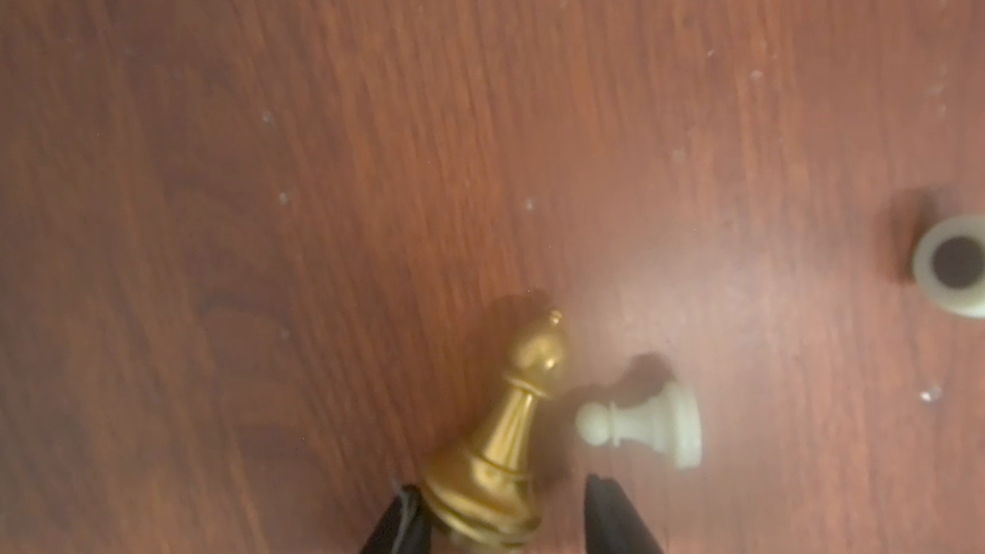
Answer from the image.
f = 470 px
Operator: Which sits nearest the claw tips: the white pawn at pixel column 646, row 424 or the gold bishop at pixel column 505, row 438?
Robot: The gold bishop
